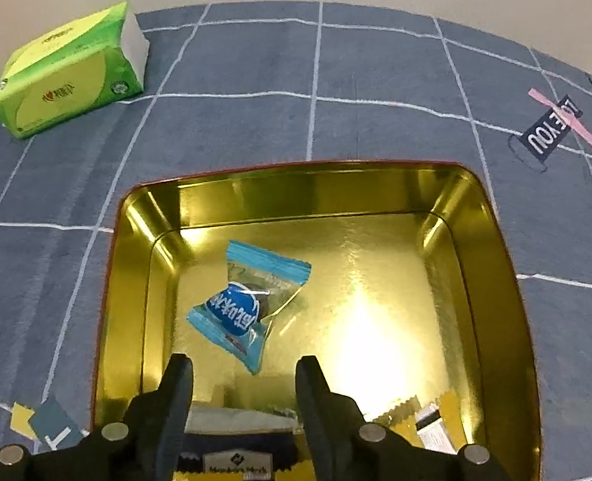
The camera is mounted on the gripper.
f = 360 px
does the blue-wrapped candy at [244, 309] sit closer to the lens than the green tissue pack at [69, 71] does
Yes.
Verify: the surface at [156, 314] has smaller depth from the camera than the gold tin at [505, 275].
No.
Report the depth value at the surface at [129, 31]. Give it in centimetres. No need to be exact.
About 25 cm.
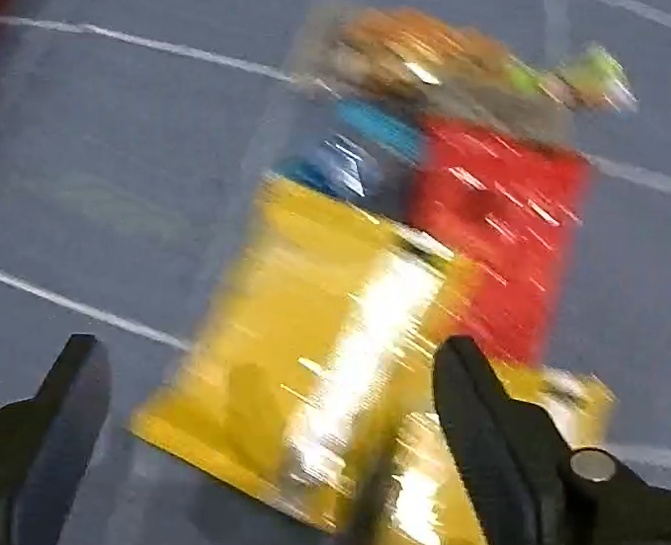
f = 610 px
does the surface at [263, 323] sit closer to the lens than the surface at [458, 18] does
Yes.
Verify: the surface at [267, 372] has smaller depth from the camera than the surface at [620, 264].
Yes.
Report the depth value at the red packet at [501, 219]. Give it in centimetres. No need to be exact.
About 20 cm.
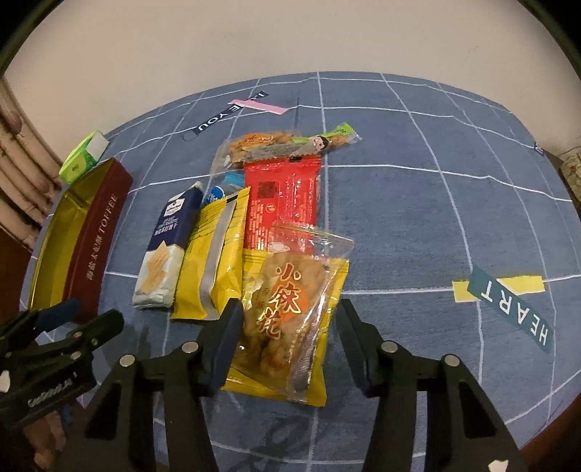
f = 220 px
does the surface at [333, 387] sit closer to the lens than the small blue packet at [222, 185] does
Yes.
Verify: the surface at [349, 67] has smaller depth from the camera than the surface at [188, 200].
No.
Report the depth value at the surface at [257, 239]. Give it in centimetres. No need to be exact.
About 16 cm.
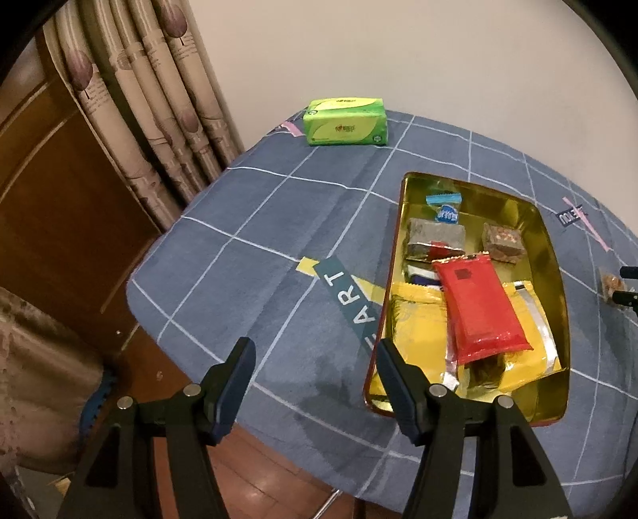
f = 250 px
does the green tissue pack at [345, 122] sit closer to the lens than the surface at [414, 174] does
No.
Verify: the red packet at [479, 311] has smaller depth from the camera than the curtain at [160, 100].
Yes.
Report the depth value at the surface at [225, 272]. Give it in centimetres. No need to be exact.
About 26 cm.
